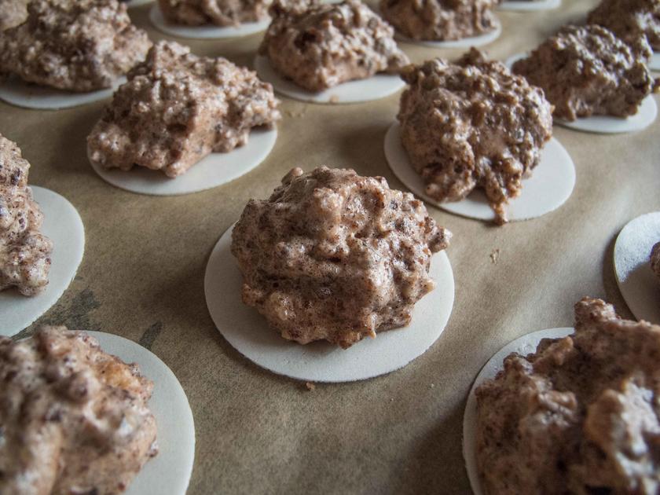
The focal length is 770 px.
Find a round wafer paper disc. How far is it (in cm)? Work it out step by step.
Pixel: (322, 352)
Edge pixels: (211, 317), (435, 340)
Span in pixels = √((435 - 211)² + (340 - 317)²) = 225 px
Actual span ≈ 4.5 cm
Depth = focal length · actual span / span in pixels = 770 · 4.5 / 225 = 15.4 cm
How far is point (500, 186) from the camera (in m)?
0.18
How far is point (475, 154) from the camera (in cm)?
18.2
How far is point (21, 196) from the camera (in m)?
0.16
